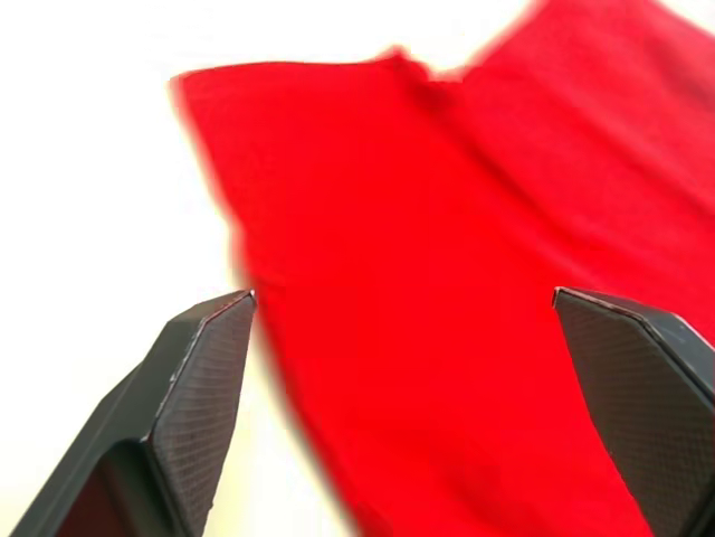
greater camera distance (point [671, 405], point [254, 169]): Point [254, 169].
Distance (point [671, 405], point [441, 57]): 243 millimeters.
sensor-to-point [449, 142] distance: 221 millimeters.
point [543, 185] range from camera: 213 millimeters.
